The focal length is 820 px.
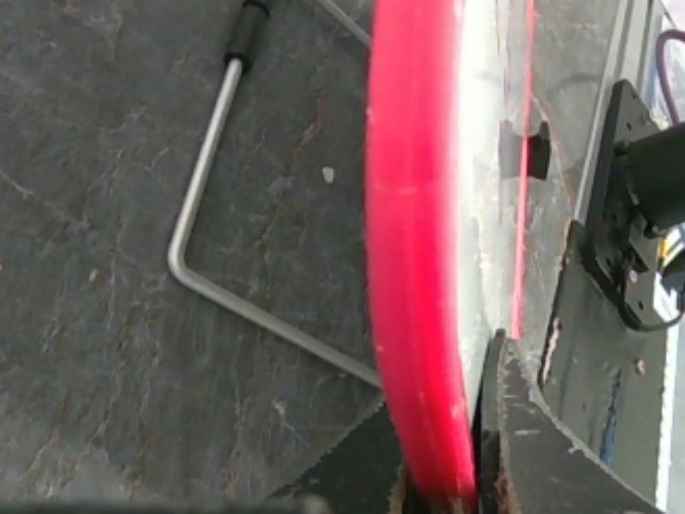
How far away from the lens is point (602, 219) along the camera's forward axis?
0.479m

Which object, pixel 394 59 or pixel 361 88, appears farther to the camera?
pixel 361 88

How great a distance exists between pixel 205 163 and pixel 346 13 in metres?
0.125

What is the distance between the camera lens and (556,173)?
0.473m

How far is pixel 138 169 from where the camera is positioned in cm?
26.3

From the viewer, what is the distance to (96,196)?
0.250m

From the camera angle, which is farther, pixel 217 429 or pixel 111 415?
pixel 217 429

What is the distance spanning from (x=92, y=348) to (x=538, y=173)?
0.290 metres

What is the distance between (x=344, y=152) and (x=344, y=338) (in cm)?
7.9

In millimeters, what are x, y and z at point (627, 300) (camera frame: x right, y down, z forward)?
(169, 26, 468)

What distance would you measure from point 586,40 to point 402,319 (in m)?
0.560

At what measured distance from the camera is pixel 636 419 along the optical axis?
449mm

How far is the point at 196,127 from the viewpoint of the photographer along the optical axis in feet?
0.935

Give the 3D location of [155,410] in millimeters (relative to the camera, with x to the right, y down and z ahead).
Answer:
(-52, 44, 243)

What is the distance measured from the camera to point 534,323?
1.324 feet

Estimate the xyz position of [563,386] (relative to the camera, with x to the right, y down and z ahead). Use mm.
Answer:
(112, 66, 404)

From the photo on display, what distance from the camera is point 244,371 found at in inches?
10.58

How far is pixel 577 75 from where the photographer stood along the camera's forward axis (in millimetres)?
544

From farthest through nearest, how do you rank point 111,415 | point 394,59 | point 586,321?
point 586,321 > point 111,415 > point 394,59

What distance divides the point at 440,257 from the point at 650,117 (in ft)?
1.932

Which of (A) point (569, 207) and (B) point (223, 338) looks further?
(A) point (569, 207)

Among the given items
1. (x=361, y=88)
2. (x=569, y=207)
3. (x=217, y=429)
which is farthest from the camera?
(x=569, y=207)

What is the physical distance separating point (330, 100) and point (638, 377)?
259 mm
